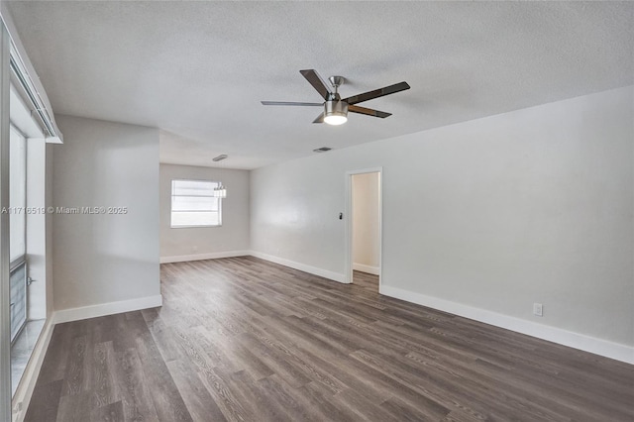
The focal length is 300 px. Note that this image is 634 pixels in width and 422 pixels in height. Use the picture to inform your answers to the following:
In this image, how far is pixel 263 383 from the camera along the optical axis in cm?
235

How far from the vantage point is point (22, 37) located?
1950 mm

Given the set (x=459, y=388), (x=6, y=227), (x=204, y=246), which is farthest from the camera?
(x=204, y=246)

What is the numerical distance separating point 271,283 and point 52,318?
117 inches

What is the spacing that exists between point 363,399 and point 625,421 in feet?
5.56

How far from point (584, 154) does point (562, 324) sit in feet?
5.64

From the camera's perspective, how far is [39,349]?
8.71 feet

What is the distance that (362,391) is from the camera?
2.26 m

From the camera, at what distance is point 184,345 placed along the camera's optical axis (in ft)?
9.89

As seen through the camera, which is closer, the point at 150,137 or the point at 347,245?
the point at 150,137

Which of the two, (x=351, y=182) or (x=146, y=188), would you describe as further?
(x=351, y=182)

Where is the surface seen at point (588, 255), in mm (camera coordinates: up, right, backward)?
(-426, 2626, -2920)

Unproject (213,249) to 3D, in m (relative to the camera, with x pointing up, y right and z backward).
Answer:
(-1.02, -2.76, -8.07)

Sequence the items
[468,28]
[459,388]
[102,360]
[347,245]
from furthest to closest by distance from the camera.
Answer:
[347,245], [102,360], [459,388], [468,28]

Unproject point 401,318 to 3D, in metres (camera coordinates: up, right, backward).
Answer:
(-1.34, 1.06, -3.77)

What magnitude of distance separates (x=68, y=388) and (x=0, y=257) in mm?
1429

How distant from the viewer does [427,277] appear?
4.26 metres

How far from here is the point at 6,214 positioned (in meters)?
1.52

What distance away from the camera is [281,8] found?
5.61 ft

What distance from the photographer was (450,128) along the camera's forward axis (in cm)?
400

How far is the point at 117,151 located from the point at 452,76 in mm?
3985

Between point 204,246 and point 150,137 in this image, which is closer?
point 150,137

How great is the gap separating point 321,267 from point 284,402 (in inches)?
157
